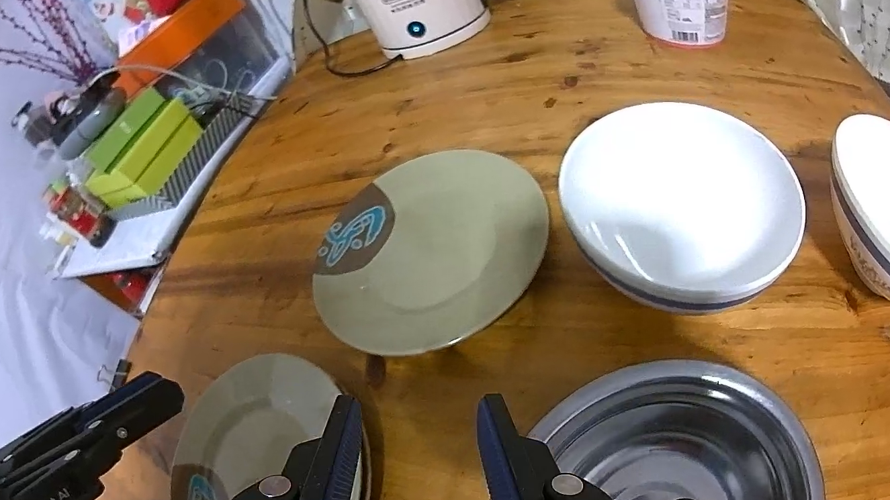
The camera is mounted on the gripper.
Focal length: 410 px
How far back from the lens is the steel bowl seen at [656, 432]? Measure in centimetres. 14.0 cm
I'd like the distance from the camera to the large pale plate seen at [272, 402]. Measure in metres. 0.236 m
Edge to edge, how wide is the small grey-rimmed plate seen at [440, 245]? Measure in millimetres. 150 mm
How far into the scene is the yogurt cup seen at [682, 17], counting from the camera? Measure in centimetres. 23.6 cm
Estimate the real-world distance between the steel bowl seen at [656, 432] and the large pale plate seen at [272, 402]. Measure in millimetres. 208 mm
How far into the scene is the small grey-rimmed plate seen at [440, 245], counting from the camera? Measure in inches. 9.8 in
